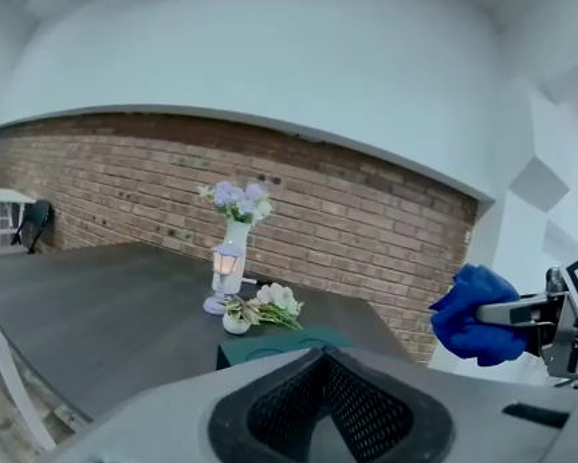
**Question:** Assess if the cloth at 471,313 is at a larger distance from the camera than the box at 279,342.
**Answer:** No.

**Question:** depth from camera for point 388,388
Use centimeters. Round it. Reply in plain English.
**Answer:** The distance from the camera to point 388,388 is 5 cm.

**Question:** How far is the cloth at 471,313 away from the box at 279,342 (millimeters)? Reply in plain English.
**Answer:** Between the cloth at 471,313 and the box at 279,342, the distance is 297 mm.

